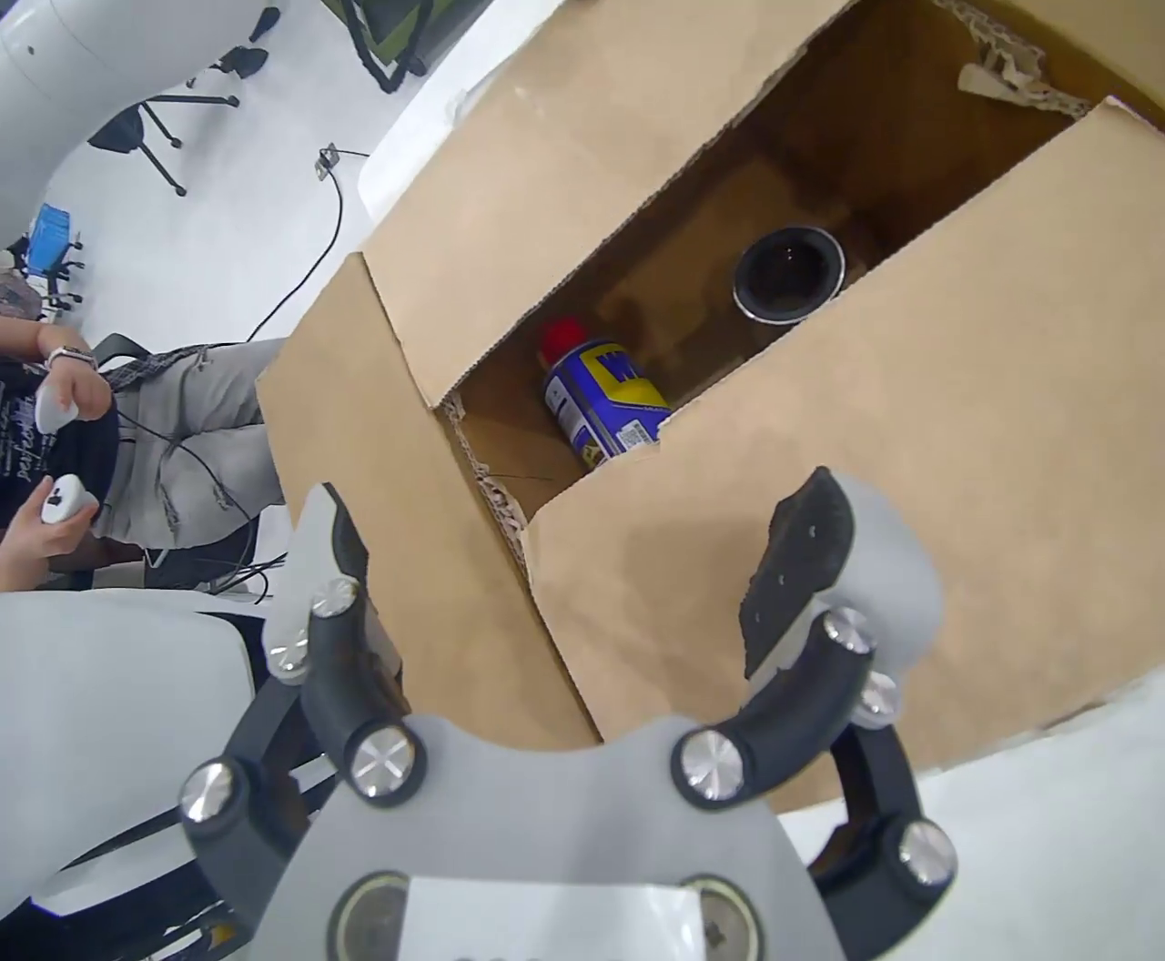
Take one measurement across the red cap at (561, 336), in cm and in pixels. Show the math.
Actual size ~ 3.5 cm
Edge pixels: (539, 352), (580, 323)
Apparent size = sqrt((580 - 539)**2 + (352 - 323)**2) = 50 px
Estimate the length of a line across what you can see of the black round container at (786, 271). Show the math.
Actual size ~ 5.4 cm
Edge pixels: (739, 310), (835, 238)
Apparent size = sqrt((835 - 739)**2 + (310 - 238)**2) = 120 px
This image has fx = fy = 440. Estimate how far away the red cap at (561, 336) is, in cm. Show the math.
Distance = focal length * actual size / apparent size = 440 * 3.5 / 50 = 30.8 cm
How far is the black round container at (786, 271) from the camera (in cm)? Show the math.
Distance = focal length * actual size / apparent size = 440 * 5.4 / 120 = 19.8 cm
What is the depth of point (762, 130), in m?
0.269
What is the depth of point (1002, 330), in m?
0.099
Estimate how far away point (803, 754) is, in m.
0.058
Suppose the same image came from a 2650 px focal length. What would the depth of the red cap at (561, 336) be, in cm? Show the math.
Distance = focal length * actual size / apparent size = 2650 * 3.5 / 50 = 185.5 cm
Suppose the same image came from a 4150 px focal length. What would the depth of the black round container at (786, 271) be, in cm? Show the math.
Distance = focal length * actual size / apparent size = 4150 * 5.4 / 120 = 186.8 cm
